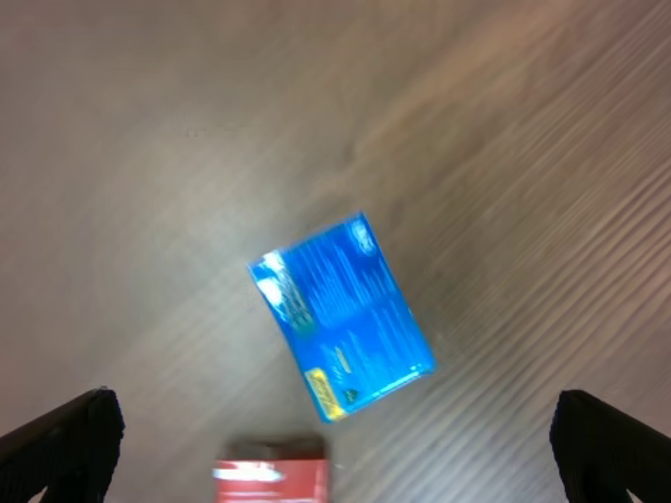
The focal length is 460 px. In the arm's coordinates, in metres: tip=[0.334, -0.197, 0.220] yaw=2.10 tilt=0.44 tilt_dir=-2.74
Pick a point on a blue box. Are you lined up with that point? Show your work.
Blue box: pixel (326, 284)
Spot straight below the gripper: (312, 307)
Offset right in the image ≈ 0.009 m
Offset up in the image ≈ 0.014 m
Image right, in the arm's axes = (cos(yaw), sin(yaw)) = (cos(2.10), sin(2.10)) = (-0.505, 0.863)
Image up, in the arm's axes = (-sin(yaw), cos(yaw)) = (-0.863, -0.505)
Move = offset right × image right + offset up × image up = 0.009 × (-0.505, 0.863) + 0.014 × (-0.863, -0.505) = (-0.017, 0.001) m
Goal = tip + move = (0.334, -0.197) + (-0.017, 0.001) = (0.317, -0.196) m
Length of the move = √((-0.017)² + 0.001²) = 0.017 m
Lined up (within 0.02 m)? 0.017 < 0.02, so yes
